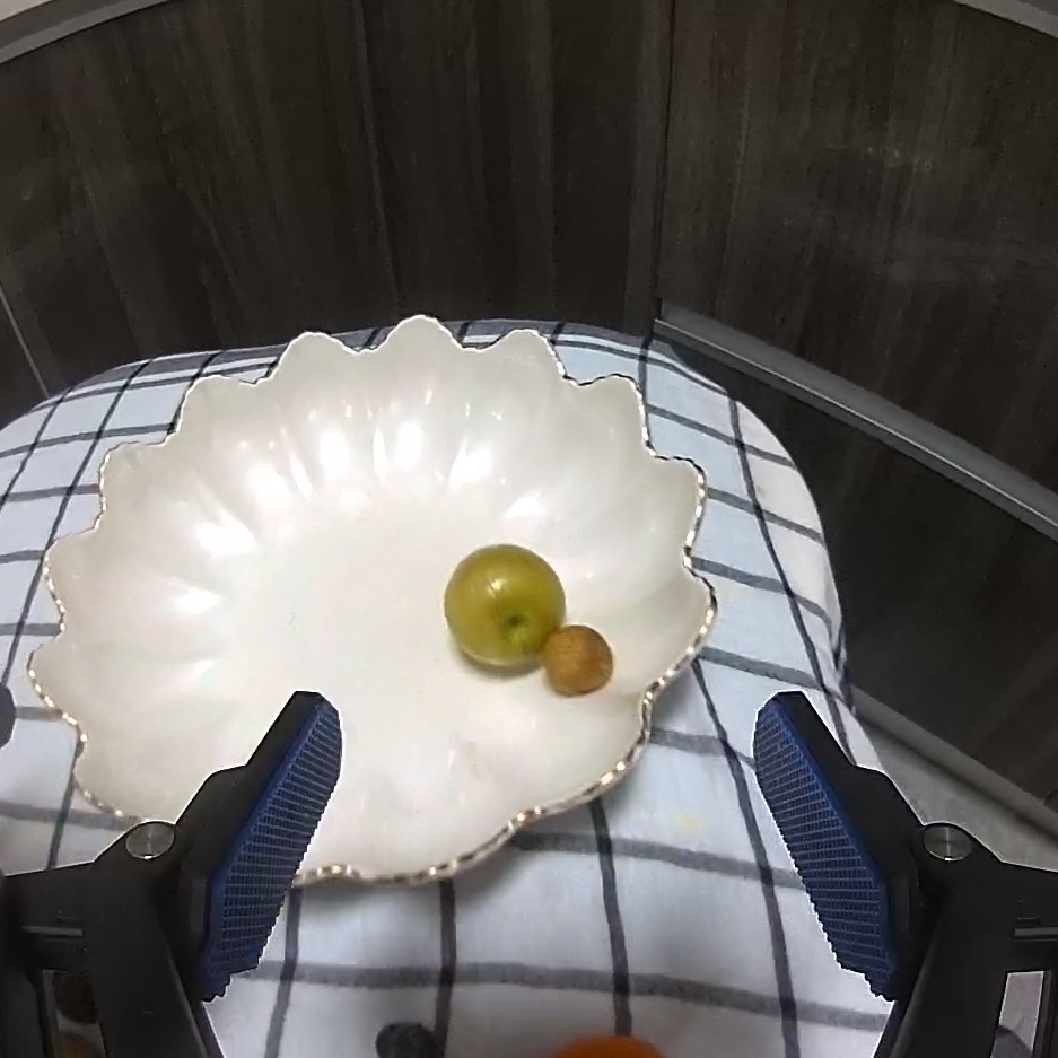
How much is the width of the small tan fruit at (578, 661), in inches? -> ~1.1 in
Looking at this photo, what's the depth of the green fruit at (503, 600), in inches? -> ~10.5 in
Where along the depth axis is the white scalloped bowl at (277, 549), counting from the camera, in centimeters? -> ~33.5 cm
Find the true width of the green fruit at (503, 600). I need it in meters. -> ~0.045 m
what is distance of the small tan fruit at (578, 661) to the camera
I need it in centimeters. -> ~26.2 cm
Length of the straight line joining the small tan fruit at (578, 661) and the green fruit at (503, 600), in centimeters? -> ~3.7 cm
